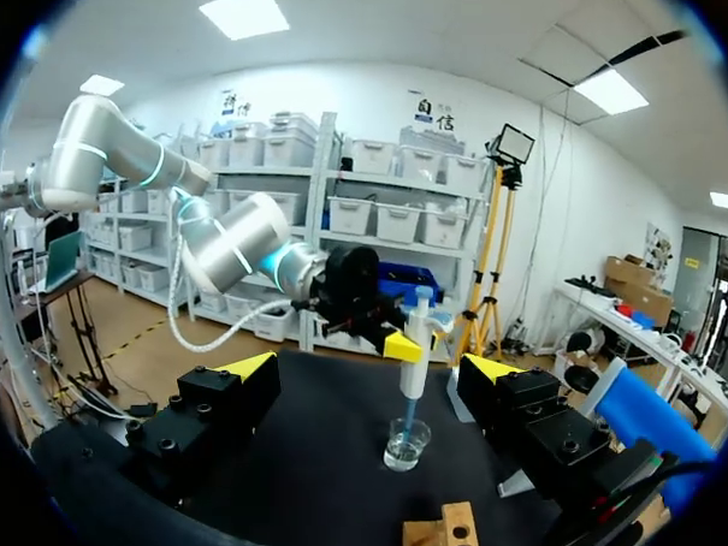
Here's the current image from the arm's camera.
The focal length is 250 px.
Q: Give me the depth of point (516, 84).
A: 1.57 metres
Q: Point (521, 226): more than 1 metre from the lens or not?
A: yep
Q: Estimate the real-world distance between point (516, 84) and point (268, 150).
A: 2.31 metres
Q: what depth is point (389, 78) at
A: 1.85 metres
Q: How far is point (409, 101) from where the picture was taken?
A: 1.90 metres
